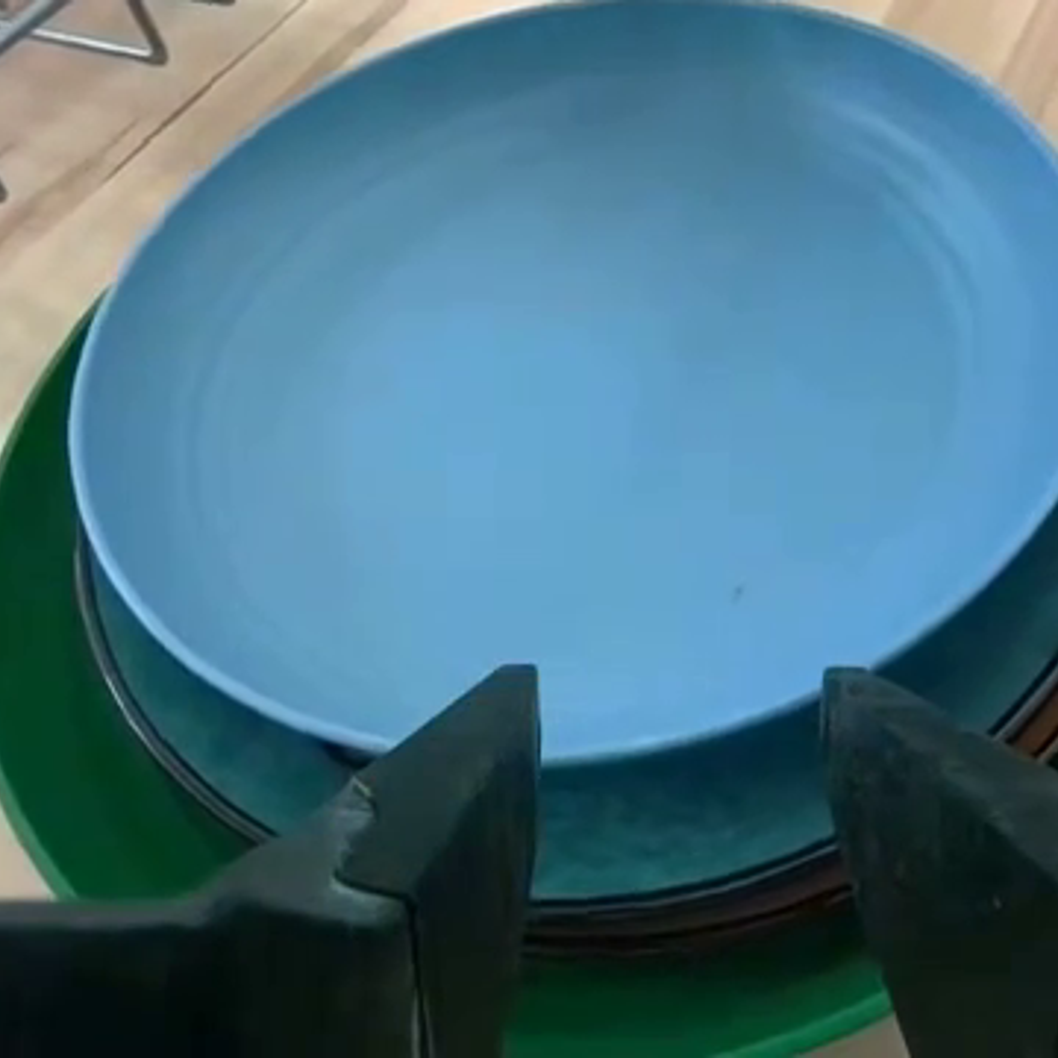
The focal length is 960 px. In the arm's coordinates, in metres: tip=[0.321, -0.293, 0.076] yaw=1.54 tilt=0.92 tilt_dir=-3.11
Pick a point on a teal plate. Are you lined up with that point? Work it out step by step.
Teal plate: pixel (236, 771)
Going straight down, the gripper lands at: (684, 808)
Gap right in the image ≈ -0.076 m
Gap up in the image ≈ 0.011 m
Image right, in the arm's axes = (cos(yaw), sin(yaw)) = (cos(1.54), sin(1.54)) = (0.031, 1.000)
Image up, in the arm's axes = (-sin(yaw), cos(yaw)) = (-1.000, 0.031)
Move = gap right × image right + gap up × image up = -0.076 × (0.031, 1.000) + 0.011 × (-1.000, 0.031) = (-0.013, -0.076) m
New position = tip + move = (0.321, -0.293) + (-0.013, -0.076) = (0.308, -0.369) m
Distance to move = √((-0.013)² + (-0.076)²) = 0.077 m
Lined up (within 0.02 m)? 0.077 ≥ 0.02, so no
